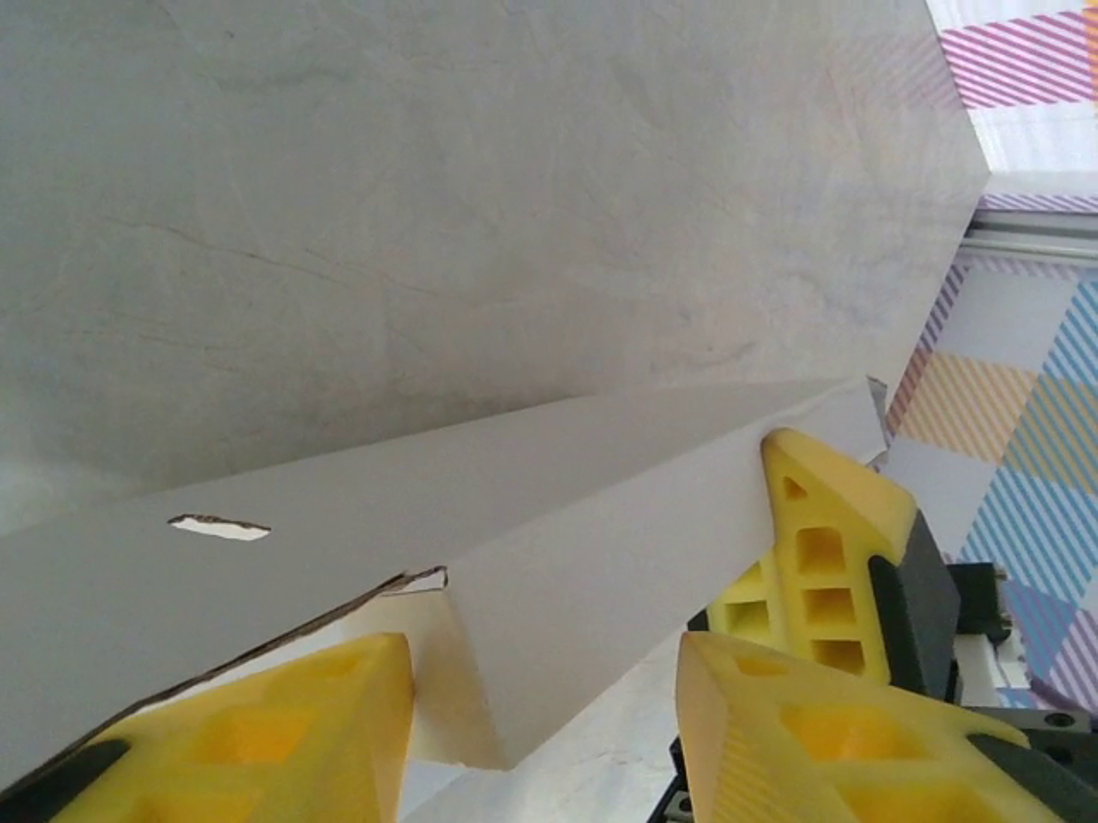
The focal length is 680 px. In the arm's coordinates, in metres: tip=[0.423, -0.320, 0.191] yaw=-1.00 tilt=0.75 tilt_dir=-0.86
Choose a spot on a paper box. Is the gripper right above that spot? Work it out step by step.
Paper box: pixel (567, 516)
Where the gripper would land: (535, 661)
Error right in the image ≈ 0.016 m
Error up in the image ≈ 0.012 m
Image right, in the arm's axes = (cos(yaw), sin(yaw)) = (cos(-1.00), sin(-1.00)) = (0.540, -0.841)
Image up, in the arm's axes = (-sin(yaw), cos(yaw)) = (0.841, 0.540)
Move = error right · image right + error up · image up = 0.016 · (0.540, -0.841) + 0.012 · (0.841, 0.540) = (0.019, -0.007) m
Goal = tip + move = (0.423, -0.320) + (0.019, -0.007) = (0.442, -0.327) m
Distance to move = √(0.019² + (-0.007)²) = 0.02025 m
Lined up (within 0.02 m)? 0.02025 ≥ 0.02, so no
